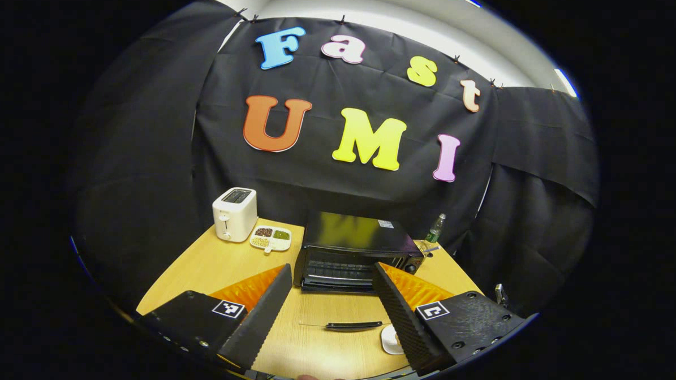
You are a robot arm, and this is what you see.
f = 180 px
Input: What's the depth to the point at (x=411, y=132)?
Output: 0.768 m
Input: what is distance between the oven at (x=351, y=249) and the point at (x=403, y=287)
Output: 0.285 m
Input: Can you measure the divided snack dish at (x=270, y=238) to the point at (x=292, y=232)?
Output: 0.106 m
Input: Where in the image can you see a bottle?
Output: (x=435, y=228)
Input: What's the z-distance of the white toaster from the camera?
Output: 0.482 m
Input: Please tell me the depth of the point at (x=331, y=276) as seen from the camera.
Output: 0.425 m
